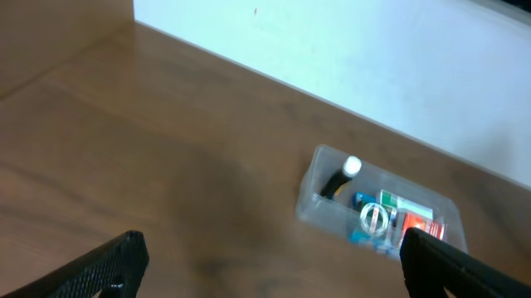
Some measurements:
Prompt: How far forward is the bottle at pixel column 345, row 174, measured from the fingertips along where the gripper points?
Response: 369 mm in the pointing direction.

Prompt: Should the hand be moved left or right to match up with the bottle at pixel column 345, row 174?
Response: The bottle at pixel column 345, row 174? right.

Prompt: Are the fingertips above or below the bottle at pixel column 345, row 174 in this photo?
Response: In the photo, the fingertips are below the bottle at pixel column 345, row 174.

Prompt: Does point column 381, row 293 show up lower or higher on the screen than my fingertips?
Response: Point column 381, row 293 is lower in the shot.

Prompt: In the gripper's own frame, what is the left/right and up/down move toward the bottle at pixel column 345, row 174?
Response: Shift 148 mm right and 195 mm down.

